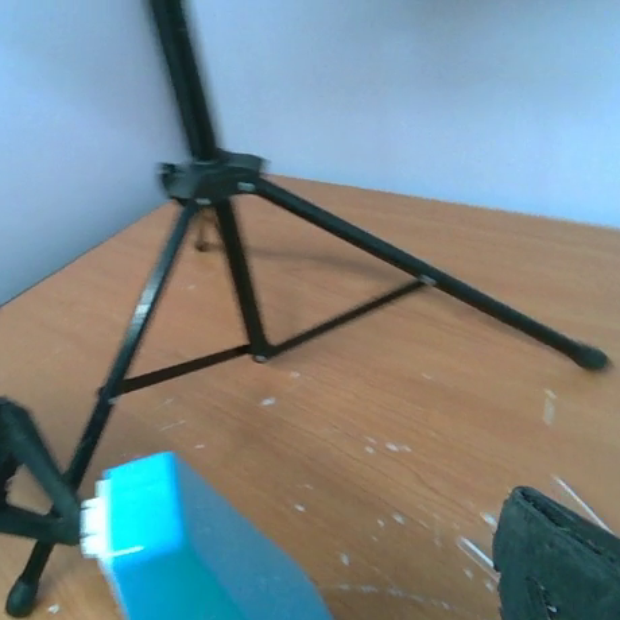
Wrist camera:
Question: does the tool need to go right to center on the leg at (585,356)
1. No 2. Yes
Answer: 2

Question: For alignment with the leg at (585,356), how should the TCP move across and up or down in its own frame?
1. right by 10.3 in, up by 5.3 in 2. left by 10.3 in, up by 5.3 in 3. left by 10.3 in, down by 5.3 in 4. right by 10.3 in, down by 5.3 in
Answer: 4

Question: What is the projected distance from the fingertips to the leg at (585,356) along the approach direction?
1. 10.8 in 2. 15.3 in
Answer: 1

